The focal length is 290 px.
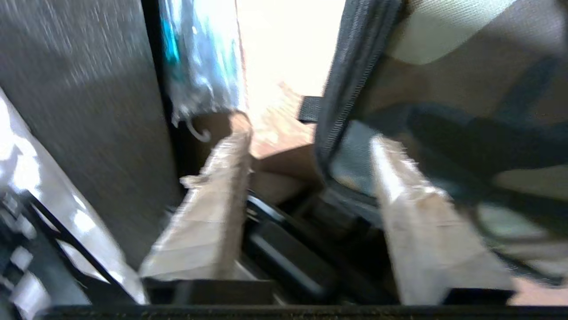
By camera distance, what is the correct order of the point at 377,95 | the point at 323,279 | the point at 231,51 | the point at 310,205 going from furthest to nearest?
the point at 231,51
the point at 310,205
the point at 323,279
the point at 377,95

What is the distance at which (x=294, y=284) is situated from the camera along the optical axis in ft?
0.937

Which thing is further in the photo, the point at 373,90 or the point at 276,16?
the point at 276,16

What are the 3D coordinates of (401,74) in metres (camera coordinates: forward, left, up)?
(0.187, -0.077, 0.058)

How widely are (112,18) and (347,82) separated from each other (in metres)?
0.398

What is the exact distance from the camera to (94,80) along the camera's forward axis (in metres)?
0.453

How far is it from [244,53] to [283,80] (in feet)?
0.314

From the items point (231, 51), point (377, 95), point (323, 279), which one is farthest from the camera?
point (231, 51)

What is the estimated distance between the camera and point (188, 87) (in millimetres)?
561

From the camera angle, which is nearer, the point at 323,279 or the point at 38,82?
the point at 323,279

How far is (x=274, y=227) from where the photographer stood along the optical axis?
32.8 centimetres

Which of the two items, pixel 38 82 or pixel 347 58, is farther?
pixel 38 82

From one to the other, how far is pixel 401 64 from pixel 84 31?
17.41 inches

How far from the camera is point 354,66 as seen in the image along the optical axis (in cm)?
21.4

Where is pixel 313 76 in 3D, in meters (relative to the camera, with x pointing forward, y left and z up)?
(0.436, -0.045, 0.131)

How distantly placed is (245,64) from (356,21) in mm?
354

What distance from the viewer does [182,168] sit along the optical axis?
0.732 meters

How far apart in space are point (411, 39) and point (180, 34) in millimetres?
437

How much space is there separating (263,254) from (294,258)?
3.4cm

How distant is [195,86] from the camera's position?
1.817 feet

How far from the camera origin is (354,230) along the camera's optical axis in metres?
0.349

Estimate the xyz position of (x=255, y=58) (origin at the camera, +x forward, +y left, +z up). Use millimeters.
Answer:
(503, 51, 182)

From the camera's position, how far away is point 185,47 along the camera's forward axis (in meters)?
0.508
